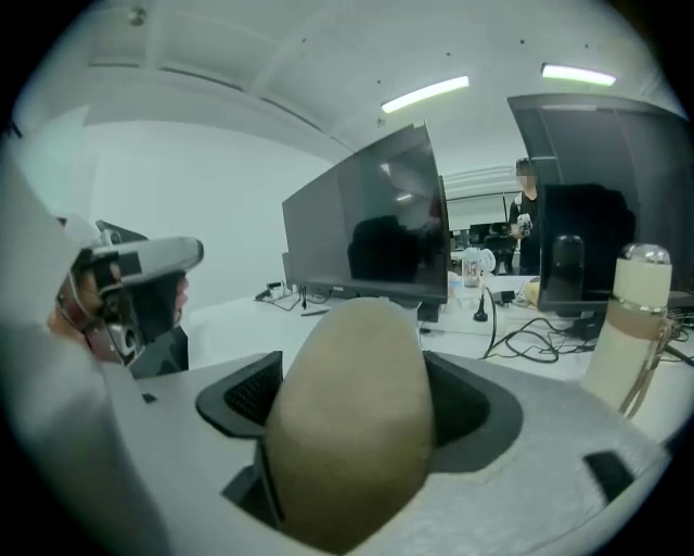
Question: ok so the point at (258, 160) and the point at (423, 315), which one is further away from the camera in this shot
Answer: the point at (258, 160)

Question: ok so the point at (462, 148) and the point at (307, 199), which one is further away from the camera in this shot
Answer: the point at (462, 148)

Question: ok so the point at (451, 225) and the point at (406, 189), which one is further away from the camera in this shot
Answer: the point at (451, 225)

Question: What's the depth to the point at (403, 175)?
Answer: 0.301 meters

